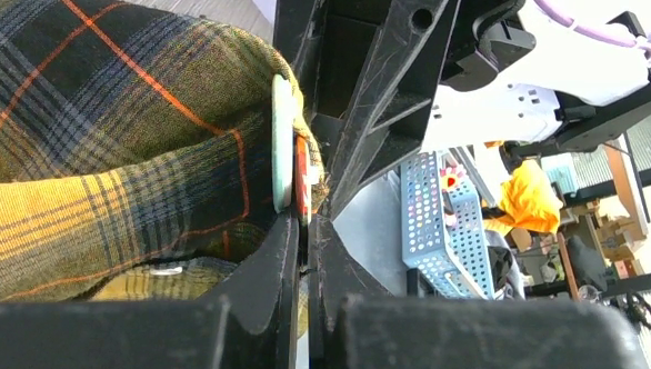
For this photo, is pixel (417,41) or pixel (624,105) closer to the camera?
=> Pixel (417,41).
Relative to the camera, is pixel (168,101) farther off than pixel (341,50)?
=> No.
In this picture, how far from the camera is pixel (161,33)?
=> Maybe 5.9 in.
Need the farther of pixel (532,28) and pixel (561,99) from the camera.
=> Pixel (561,99) is farther.
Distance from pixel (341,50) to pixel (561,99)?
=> Somewhere around 14.5 in.
